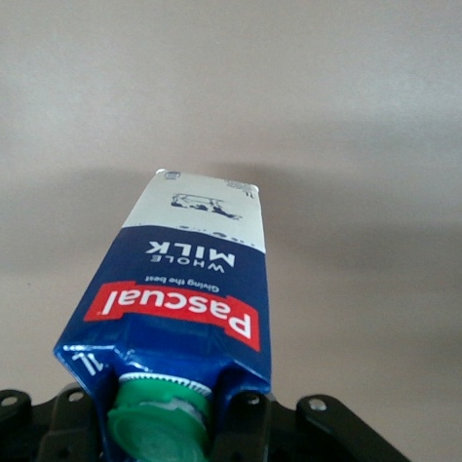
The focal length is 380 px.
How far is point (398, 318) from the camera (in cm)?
45.5
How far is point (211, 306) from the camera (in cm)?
11.5
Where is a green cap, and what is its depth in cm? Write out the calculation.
Location: (159, 418)
Opposite edges: (108, 421), (205, 424)
Apparent size = √((205 − 108)² + (424 − 421)²) = 97 px
Actual size ≈ 2.7 cm
Depth = focal length × actual size ÷ apparent size = 380 × 2.7 ÷ 97 = 10.6 cm
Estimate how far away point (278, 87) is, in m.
0.379
